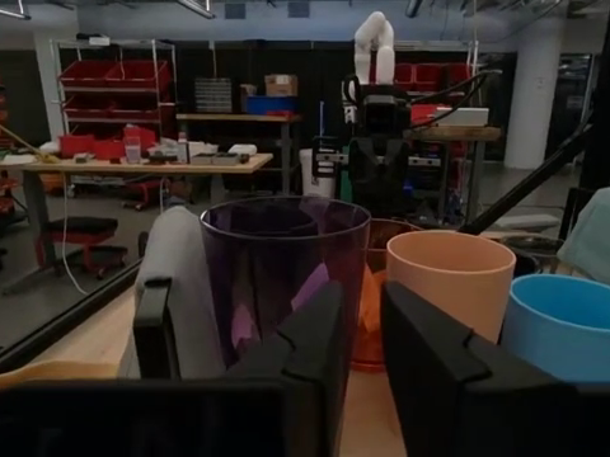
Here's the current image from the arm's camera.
Q1. Find which of the spot at pixel (88, 226) and the spot at pixel (318, 122) lies farther from the camera.
A1. the spot at pixel (318, 122)

Q2. Depth reading at the spot at pixel (102, 81)? Report lengths in meters.
A2. ~4.96 m

Q3. What's nearer the camera in this picture, the spot at pixel (454, 191) or the spot at pixel (182, 34)?
A3. the spot at pixel (454, 191)

Q4. please estimate depth for the spot at pixel (315, 201)
Report lengths in meters.
A4. ~0.25 m

Q5. If I'm looking through this camera, how far away is the spot at pixel (121, 130)? Report lengths in meters.
A5. ~5.14 m

Q6. Between the spot at pixel (454, 191) and the spot at pixel (182, 34), how far is it? Report lengths in meters.
A6. ~3.77 m

Q7. Tell me the distance between the spot at pixel (318, 122) and the spot at pixel (121, 130). Report lengths in meters.
A7. ~2.40 m

